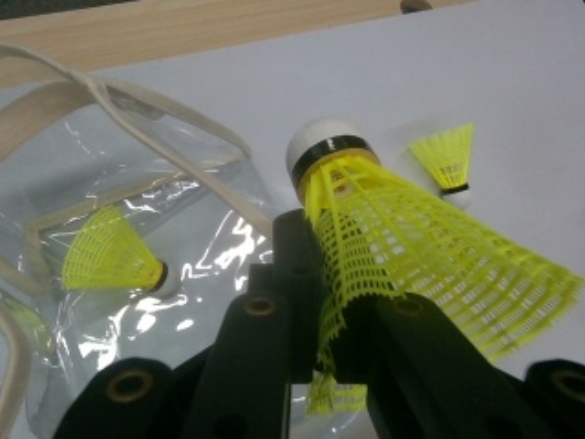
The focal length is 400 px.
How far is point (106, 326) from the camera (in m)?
0.319
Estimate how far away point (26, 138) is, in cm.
27.2
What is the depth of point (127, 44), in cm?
42.7
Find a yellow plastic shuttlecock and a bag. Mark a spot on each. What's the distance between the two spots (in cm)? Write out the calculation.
Yellow plastic shuttlecock: at (112, 260), depth ≈ 28.5 cm
Bag: at (74, 147), depth ≈ 36.1 cm
Difference across the image ≈ 11.7 cm
Depth difference = 36.1 − 28.5 = 7.6 cm
Total distance = √(difference across the image² + depth difference²) = √(11.7² + 7.6²) = 14.0 cm
